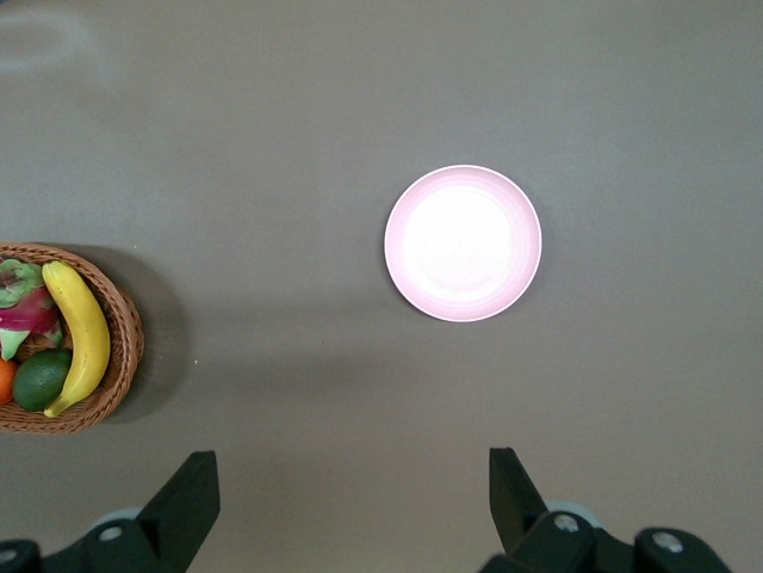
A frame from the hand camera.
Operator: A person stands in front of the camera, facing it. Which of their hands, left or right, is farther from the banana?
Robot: left
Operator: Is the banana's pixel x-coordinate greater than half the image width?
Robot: no
